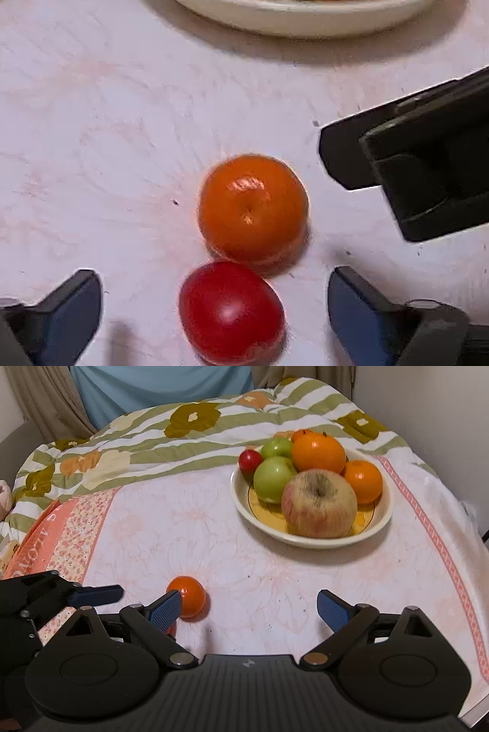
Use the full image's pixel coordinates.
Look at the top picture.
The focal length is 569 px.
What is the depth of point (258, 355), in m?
0.163
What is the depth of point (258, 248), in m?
0.181
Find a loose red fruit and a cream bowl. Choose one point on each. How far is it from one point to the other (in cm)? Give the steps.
Loose red fruit: at (231, 313), depth ≈ 16.2 cm
Cream bowl: at (286, 13), depth ≈ 23.9 cm
Gap in the image plane ≈ 11.0 cm
Depth gap = 23.9 - 16.2 = 7.7 cm
Distance = √(gap in the image plane² + depth gap²) = √(11.0² + 7.7²) = 13.4 cm
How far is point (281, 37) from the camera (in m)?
0.276
